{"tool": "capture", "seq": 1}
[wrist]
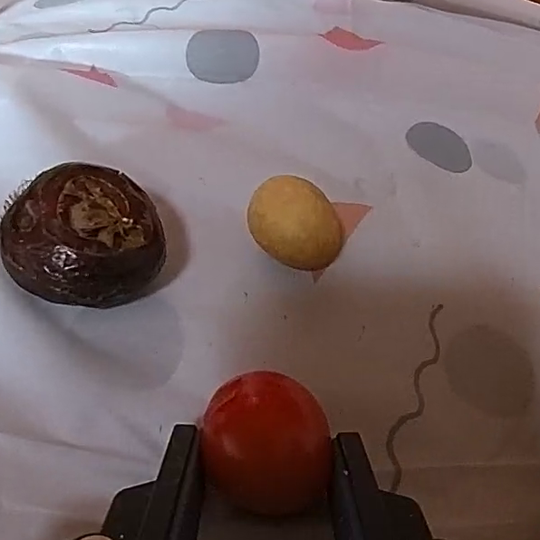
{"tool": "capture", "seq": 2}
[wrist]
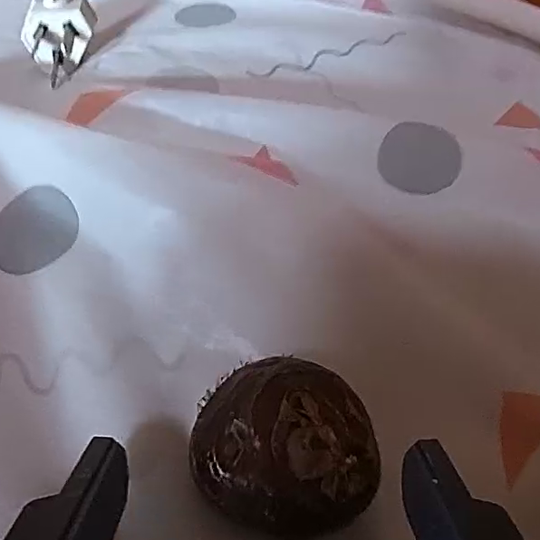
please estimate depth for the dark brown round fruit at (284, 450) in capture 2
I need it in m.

About 0.117 meters

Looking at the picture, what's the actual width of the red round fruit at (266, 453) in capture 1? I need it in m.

About 0.026 meters

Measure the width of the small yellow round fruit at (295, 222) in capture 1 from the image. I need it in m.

About 0.031 meters

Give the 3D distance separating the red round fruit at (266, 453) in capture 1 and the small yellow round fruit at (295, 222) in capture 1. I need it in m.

About 0.072 meters

